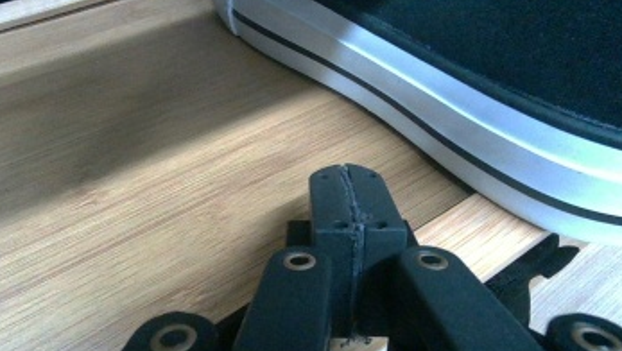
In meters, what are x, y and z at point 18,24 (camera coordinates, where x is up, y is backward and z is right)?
(0.072, -0.185, -0.140)

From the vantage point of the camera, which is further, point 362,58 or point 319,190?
point 362,58

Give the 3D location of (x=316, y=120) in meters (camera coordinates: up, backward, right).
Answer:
(0.020, -0.142, 0.002)

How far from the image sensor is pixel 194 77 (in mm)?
159

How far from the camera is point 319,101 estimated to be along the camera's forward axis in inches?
5.85

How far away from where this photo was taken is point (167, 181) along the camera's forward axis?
124mm

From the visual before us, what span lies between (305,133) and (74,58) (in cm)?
11.2

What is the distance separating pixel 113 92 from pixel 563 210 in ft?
0.522

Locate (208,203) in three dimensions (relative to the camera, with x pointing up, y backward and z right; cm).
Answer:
(-0.9, -11.9, -3.1)

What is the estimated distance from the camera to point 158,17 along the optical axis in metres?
0.189

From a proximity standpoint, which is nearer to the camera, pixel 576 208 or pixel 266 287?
pixel 266 287

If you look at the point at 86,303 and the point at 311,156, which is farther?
the point at 311,156

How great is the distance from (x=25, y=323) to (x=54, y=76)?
0.108m

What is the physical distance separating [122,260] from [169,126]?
5.4cm

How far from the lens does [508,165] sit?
103 millimetres

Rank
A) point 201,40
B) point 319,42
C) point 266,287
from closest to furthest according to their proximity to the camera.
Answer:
point 266,287 < point 319,42 < point 201,40

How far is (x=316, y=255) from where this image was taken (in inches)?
2.70

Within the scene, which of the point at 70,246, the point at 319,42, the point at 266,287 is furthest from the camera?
the point at 319,42

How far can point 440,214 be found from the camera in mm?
114

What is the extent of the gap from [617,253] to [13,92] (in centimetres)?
40.6

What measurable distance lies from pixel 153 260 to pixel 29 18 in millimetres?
157

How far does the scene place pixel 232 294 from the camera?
100mm

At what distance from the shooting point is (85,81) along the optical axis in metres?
0.158
